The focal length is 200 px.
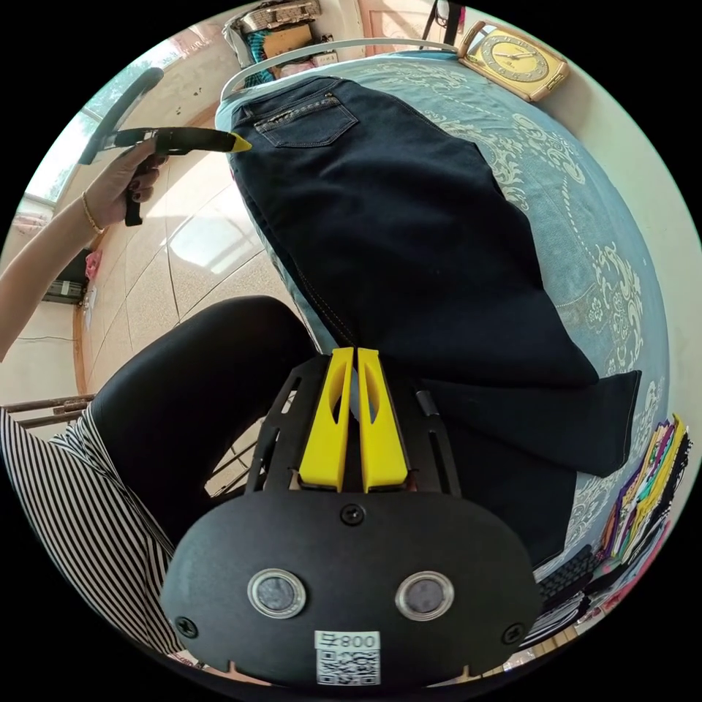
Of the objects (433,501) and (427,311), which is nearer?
(433,501)

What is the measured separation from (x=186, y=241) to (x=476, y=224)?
1443mm

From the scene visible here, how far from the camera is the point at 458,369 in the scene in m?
0.195

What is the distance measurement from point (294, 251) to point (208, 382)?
166 millimetres

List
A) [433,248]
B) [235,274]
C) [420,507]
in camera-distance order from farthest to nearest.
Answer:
[235,274]
[433,248]
[420,507]

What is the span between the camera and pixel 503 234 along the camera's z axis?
18.2 cm

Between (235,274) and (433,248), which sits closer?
(433,248)

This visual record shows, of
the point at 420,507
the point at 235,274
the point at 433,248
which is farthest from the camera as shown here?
the point at 235,274

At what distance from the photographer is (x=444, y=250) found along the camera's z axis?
7.63 inches

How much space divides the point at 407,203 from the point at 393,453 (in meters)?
0.250

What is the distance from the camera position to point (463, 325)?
0.638 feet

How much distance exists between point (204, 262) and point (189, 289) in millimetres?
168

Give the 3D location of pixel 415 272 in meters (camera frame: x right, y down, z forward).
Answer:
(0.065, -0.090, 0.199)

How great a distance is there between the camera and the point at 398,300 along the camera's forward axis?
0.662 ft

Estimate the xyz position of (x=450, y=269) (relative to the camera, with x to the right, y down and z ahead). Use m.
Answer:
(0.104, -0.095, 0.195)

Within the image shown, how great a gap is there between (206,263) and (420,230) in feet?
3.702

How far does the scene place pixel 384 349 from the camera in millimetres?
202

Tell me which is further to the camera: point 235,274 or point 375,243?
point 235,274

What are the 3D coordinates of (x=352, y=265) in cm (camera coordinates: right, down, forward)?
(-0.1, -9.8, 20.5)

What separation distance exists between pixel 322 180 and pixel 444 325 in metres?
0.234

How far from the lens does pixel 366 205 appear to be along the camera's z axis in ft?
0.655

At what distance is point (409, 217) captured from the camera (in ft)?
0.638

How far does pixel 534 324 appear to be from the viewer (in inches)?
7.24
